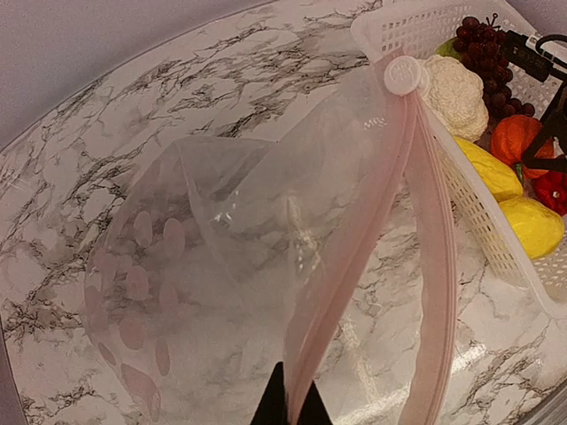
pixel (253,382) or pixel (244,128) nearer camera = pixel (253,382)
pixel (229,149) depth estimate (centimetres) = 33.7
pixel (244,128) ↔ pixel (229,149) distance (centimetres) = 3.3
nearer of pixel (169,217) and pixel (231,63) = pixel (169,217)
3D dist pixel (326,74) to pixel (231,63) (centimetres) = 13.6
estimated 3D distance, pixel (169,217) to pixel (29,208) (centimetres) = 28.1
